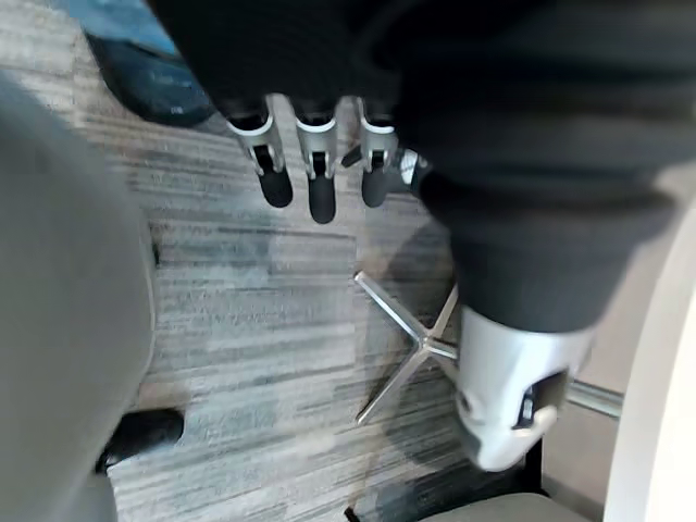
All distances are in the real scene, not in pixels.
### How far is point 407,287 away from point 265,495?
Just about 49cm.

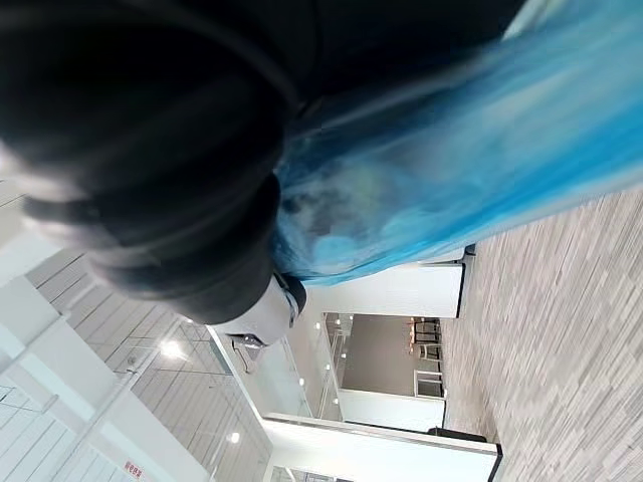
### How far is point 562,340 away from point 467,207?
Just about 203cm.

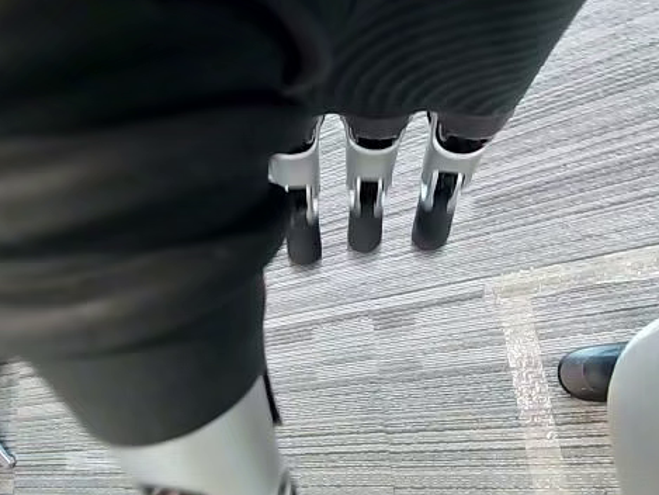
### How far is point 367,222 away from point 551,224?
Just about 45cm.

